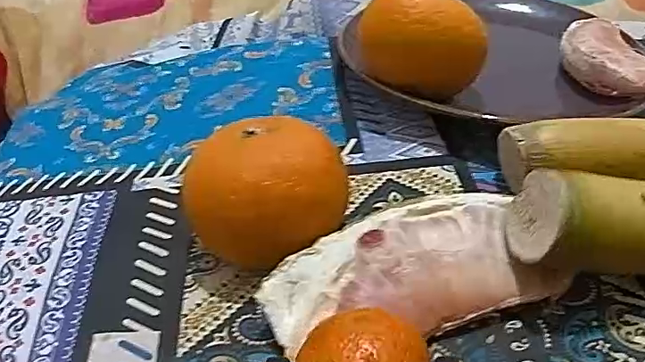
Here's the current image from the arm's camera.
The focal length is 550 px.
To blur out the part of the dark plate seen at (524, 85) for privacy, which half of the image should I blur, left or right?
Right

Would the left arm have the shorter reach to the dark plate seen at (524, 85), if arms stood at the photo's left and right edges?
No

